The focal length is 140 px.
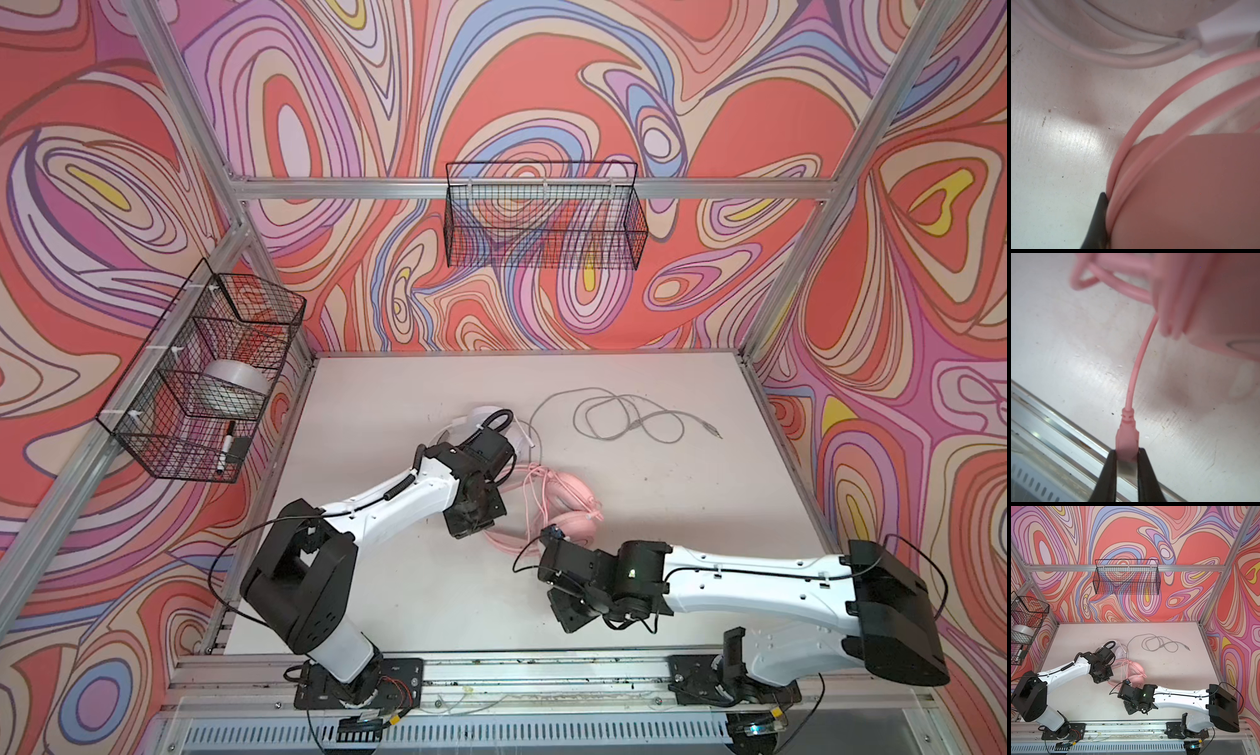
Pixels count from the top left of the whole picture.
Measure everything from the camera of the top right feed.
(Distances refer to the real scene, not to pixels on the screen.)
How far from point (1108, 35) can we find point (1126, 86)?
0.135 feet

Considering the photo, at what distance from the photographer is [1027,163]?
0.401 feet

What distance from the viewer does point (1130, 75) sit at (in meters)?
0.125

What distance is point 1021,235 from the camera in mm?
151

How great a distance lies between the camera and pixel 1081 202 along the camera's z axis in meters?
0.160

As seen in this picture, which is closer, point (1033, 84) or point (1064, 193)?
point (1033, 84)

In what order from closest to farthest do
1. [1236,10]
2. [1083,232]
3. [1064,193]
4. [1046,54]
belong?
[1236,10]
[1046,54]
[1064,193]
[1083,232]

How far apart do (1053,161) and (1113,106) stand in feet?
0.266

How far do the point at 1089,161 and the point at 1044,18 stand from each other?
12.3 centimetres

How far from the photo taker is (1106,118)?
0.133 meters

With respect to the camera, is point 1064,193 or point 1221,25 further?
point 1064,193

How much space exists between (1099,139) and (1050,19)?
0.333ft

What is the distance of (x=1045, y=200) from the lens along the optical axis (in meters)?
0.144

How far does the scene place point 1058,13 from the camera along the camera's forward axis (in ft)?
0.300

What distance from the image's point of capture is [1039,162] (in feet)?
0.413

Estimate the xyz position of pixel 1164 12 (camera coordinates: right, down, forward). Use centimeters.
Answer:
(2.2, -8.3, 11.6)

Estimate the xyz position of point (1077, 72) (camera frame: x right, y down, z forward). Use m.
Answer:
(-0.048, -0.041, 0.109)

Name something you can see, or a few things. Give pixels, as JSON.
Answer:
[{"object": "pink headset", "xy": [1210, 194]}]
